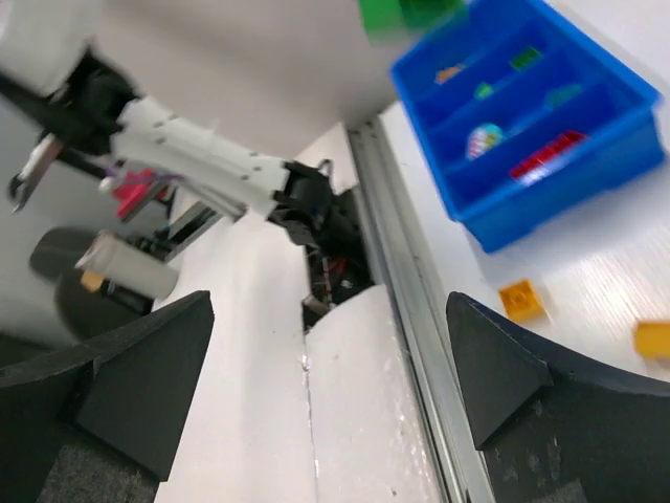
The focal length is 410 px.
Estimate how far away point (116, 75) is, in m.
0.439
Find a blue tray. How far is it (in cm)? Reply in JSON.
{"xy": [498, 206], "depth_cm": 39.2}
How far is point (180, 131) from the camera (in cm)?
46.7
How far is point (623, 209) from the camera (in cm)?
38.9
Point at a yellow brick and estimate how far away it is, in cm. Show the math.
Pixel: (521, 304)
Edges: (513, 284), (528, 318)
Size in pixels = √((528 - 513)² + (318 - 284)²) = 37 px
True size ≈ 3.5 cm
Distance from the camera = focal length · true size / size in pixels = 410 · 3.5 / 37 = 38.8 cm
